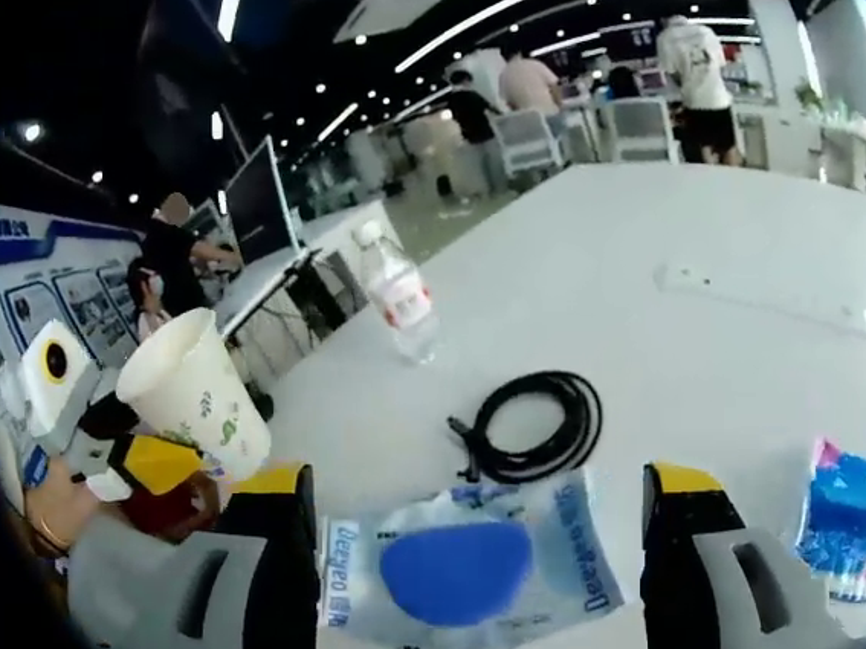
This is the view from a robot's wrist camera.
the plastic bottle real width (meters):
0.06
